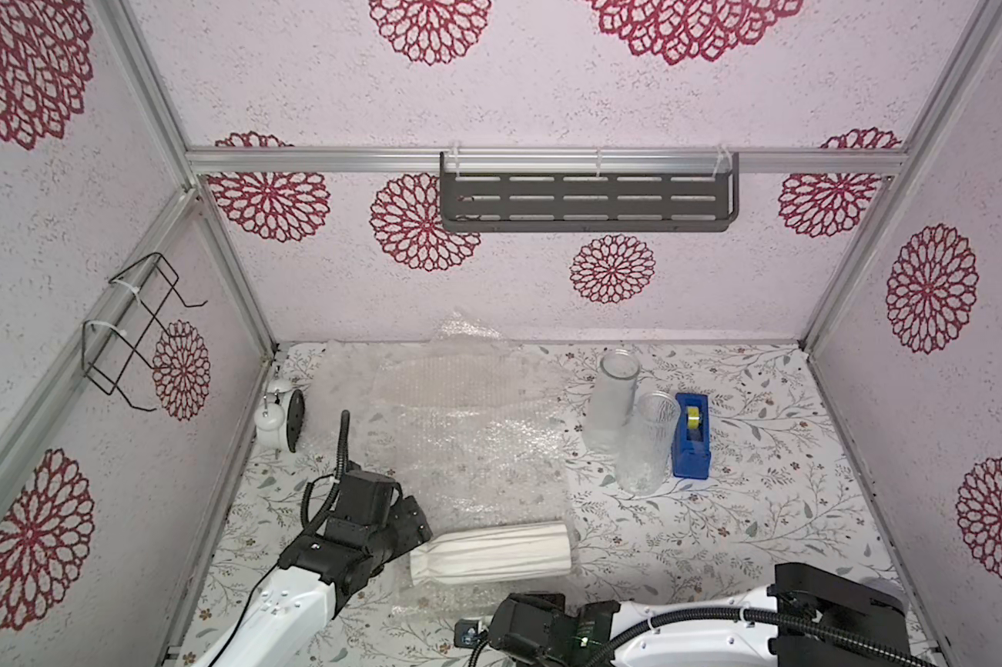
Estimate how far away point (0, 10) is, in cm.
62.2
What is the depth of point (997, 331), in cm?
80.6
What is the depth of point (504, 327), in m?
1.255
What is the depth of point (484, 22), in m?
0.808
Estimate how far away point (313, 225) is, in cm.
105.5
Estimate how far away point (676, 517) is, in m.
0.980
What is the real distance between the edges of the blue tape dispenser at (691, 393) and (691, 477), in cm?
15.2
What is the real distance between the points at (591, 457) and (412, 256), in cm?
51.8
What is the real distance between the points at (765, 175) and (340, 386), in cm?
88.5
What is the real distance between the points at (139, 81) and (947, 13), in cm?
115.2
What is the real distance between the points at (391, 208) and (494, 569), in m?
0.653
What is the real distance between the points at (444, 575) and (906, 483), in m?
0.810
